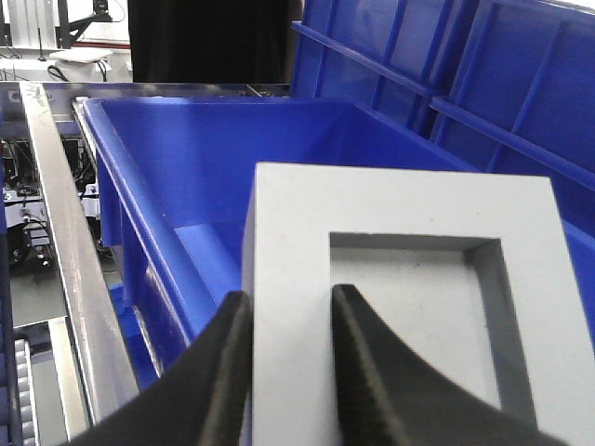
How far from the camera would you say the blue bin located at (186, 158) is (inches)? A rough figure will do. Approximately 21 inches.
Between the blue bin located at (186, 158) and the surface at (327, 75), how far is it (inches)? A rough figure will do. Approximately 21 inches.
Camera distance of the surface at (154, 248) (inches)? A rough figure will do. Approximately 11 inches.
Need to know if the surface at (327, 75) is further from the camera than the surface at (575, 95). Yes.
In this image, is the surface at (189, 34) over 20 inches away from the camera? Yes.
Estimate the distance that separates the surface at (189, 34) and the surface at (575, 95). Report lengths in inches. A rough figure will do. Approximately 33 inches.
